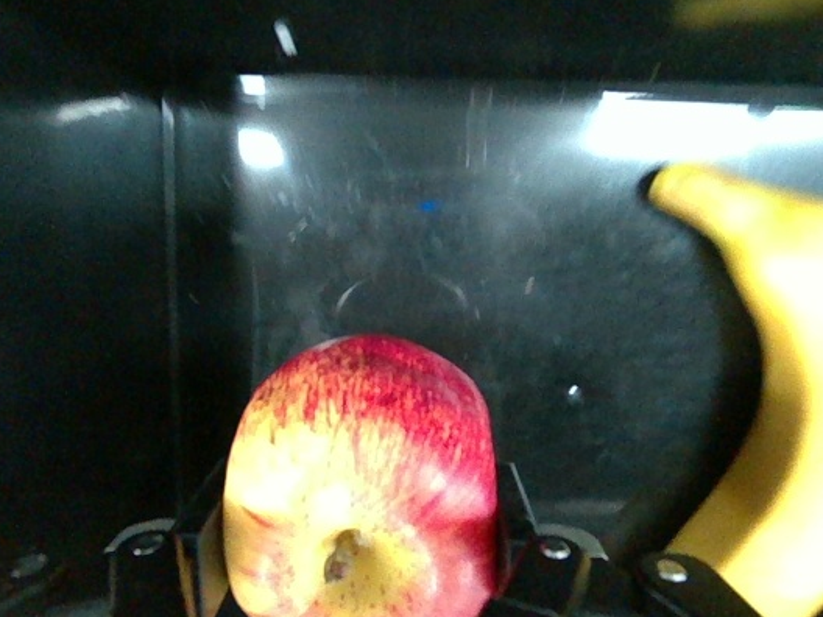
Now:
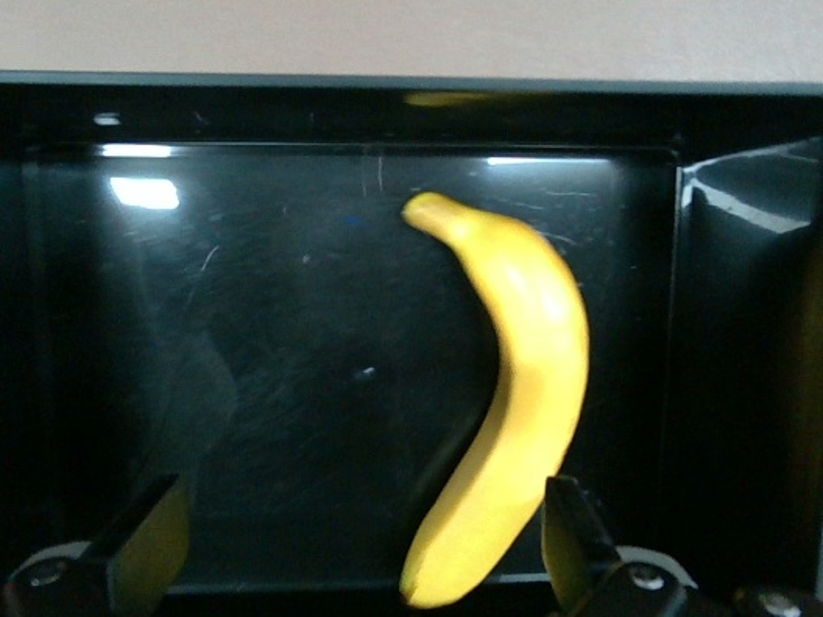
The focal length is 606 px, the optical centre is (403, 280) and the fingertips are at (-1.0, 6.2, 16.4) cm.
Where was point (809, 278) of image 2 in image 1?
out of view
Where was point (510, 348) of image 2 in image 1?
[801, 383]
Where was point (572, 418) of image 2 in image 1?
out of view
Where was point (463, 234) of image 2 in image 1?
[743, 218]
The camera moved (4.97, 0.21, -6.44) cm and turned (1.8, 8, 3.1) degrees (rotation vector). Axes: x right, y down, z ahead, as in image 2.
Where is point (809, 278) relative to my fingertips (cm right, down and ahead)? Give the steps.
Same point in image 1: out of view, so can't triangulate
Depth ≈ 21.1 cm
Right of the camera ≈ 14.3 cm
Down from the camera ≈ -0.1 cm
Offset = (right, down, depth) - fingertips = (14.3, -0.1, 21.1) - (-1.0, 6.2, 16.4) = (15.3, -6.3, 4.7) cm
Would closing now pinch that exact spot? no
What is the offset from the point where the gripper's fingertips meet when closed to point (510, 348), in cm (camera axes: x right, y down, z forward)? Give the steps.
Same point in image 1: (801, 383)
Lens distortion: small
With the camera's turn undone = (801, 383) rotated by (-1.8, -8, -3.1) degrees = (696, 376)
Parallax in x = 696 - 510 = 186 px
Pixels from centre = 696 - 403 = 293 px
Depth = (focal length · move right - pixels from centre · move ahead) / parallax = (606 · 4.97 - 293 · (-6.44)) / 186 = (3011.82 - (-1886.92)) / 186 = 4898.74 / 186 = 26.3 cm
Right of the camera = (x - centre x) · depth / focal length = (510 - 403) · 26.3 / 606 = 4.6 cm
Down from the camera = (y - centre y) · depth / focal length = (348 - 280) · 26.3 / 606 = 3.0 cm
Offset = (right, down, depth) - fingertips = (4.6, 3.0, 26.3) - (-1.0, 6.2, 16.4) = (5.6, -3.2, 9.9) cm
Would closing now pinch that exact spot? no
